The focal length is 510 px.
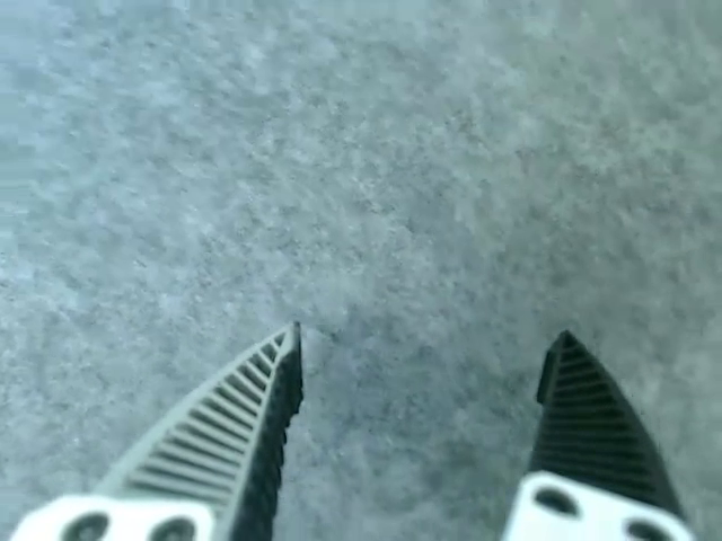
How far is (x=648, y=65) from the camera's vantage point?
164mm

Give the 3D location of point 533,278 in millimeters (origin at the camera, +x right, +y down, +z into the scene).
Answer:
(55, 2, 162)

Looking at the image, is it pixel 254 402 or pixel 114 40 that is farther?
pixel 114 40

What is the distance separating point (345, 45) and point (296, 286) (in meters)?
0.079

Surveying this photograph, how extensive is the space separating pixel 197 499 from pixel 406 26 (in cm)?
14.8

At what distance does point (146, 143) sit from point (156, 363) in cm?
7.0

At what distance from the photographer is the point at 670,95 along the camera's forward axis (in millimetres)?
164

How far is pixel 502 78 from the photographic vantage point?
0.164 meters

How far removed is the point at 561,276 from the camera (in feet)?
0.530

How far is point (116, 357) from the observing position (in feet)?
0.528

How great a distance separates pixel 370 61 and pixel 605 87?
0.248ft

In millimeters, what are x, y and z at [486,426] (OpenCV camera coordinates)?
(40, 48, 161)

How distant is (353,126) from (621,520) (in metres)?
0.128

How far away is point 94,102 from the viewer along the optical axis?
0.539 feet

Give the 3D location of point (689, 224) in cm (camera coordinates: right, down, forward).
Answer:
(10.5, -1.6, 16.3)

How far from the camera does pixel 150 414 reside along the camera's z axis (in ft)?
0.525

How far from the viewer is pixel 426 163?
0.533 feet

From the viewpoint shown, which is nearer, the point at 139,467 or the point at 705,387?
the point at 139,467

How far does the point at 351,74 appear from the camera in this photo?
16.4cm

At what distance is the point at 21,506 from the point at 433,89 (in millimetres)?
185

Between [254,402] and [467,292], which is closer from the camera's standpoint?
[254,402]
